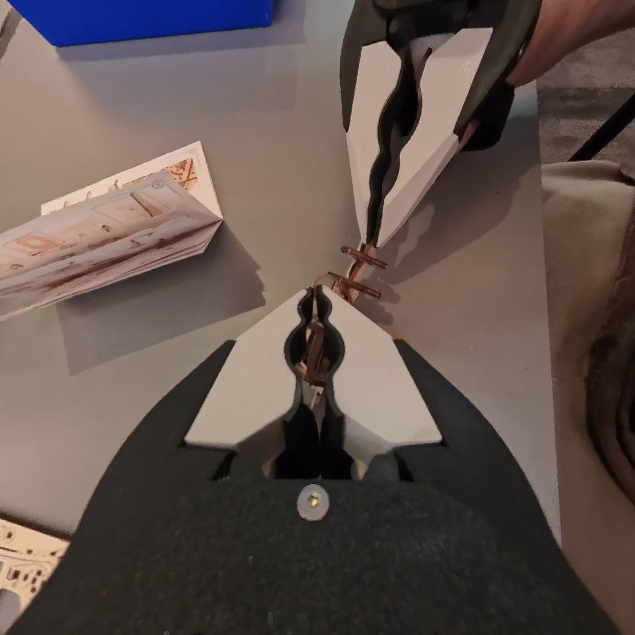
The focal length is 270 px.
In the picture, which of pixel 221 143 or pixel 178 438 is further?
pixel 221 143

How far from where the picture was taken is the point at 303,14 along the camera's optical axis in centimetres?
27.4

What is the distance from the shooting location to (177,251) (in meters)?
0.160

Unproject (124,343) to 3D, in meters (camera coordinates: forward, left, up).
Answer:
(0.214, 0.155, -0.021)

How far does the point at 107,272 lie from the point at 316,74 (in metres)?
0.256

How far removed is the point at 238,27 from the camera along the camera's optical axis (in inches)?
10.98

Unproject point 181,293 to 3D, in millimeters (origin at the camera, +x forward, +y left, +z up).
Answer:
(218, 111, 20)

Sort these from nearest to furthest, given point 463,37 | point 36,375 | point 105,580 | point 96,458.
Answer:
1. point 105,580
2. point 463,37
3. point 96,458
4. point 36,375

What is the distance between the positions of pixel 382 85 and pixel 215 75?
224 millimetres

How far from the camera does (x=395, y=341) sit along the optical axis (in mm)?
96

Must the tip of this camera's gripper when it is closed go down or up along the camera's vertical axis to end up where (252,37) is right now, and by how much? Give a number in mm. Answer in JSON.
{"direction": "up", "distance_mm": 276}

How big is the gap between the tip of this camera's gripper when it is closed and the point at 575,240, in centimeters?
25.5

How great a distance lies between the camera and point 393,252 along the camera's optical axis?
204 mm

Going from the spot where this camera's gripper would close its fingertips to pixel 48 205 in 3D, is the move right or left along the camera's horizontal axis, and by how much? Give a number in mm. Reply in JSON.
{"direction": "left", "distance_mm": 258}

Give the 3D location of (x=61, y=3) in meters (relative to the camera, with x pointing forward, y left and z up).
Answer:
(0.268, 0.258, 0.316)

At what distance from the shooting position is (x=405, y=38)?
0.142 metres

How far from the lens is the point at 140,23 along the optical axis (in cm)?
28.2

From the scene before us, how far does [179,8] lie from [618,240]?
1.532ft

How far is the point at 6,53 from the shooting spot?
0.322m

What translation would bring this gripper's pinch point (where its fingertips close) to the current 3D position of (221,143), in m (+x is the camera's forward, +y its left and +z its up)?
(0.096, 0.090, 0.149)

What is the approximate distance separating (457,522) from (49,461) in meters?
0.282

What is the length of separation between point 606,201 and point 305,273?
0.929ft

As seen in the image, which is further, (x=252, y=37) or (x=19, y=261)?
(x=252, y=37)

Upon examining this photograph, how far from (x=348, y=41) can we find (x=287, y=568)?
22.2 centimetres

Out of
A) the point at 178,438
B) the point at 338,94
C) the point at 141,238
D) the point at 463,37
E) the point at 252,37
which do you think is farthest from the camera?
the point at 252,37

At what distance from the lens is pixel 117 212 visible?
0.162 metres
